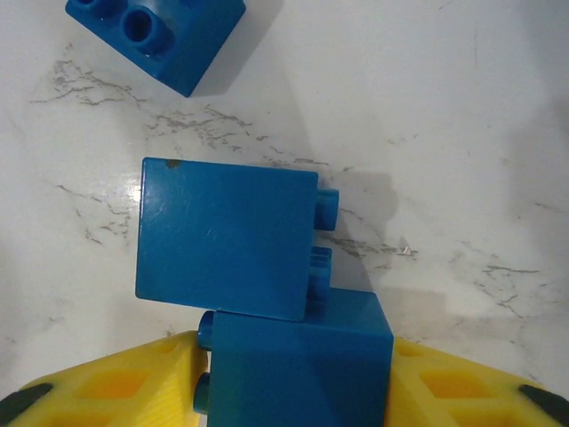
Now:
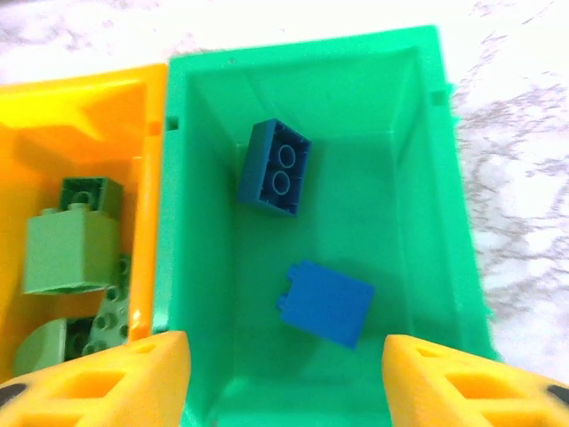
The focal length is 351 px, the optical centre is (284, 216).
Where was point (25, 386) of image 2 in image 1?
on the gripper
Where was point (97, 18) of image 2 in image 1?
out of view
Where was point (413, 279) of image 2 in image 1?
out of view
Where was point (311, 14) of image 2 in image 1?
out of view
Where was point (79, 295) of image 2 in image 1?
out of view
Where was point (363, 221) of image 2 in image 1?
out of view
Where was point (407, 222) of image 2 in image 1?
out of view
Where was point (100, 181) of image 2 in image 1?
out of view
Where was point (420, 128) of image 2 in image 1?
out of view
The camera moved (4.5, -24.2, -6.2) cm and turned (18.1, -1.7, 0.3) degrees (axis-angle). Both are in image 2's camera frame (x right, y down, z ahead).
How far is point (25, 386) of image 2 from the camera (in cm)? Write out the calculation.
In image 1: it moves with the camera, so can't triangulate
Depth by eye ≈ 6.3 cm
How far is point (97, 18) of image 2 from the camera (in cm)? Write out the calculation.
In image 1: out of view, so can't triangulate
Depth by eye ≈ 28.5 cm
